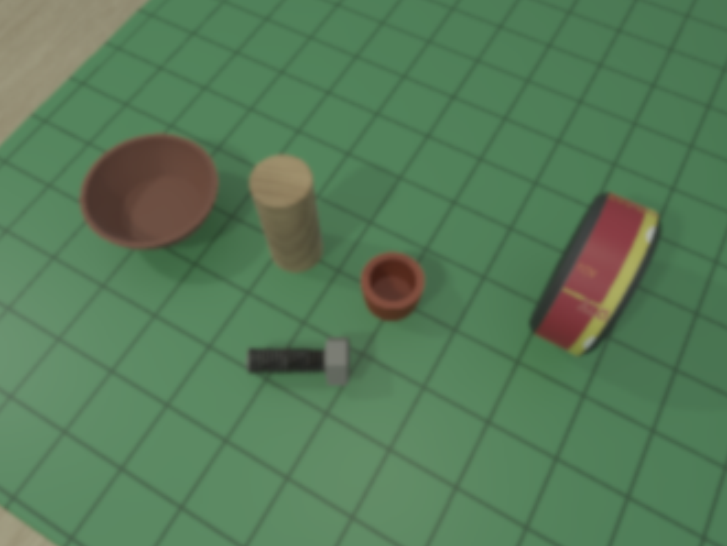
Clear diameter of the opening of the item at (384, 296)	2.8 centimetres
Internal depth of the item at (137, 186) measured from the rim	2.3 centimetres
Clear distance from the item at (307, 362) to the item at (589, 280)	9.8 centimetres
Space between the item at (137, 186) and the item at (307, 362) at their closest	7.8 centimetres
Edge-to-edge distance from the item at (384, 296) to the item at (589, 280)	6.1 centimetres
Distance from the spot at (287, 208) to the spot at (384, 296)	8.7 centimetres
